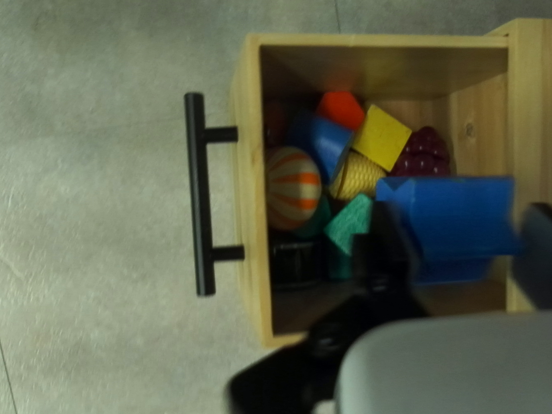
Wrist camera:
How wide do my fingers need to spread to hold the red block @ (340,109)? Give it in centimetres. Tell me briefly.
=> The red block @ (340,109): about 3.3 cm.
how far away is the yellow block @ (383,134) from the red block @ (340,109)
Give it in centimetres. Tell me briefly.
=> Close to 4.6 cm.
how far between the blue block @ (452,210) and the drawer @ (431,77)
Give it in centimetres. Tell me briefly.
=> My estimate is 17.1 cm.
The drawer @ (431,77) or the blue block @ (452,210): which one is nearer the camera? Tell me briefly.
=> It looks like the blue block is nearer.
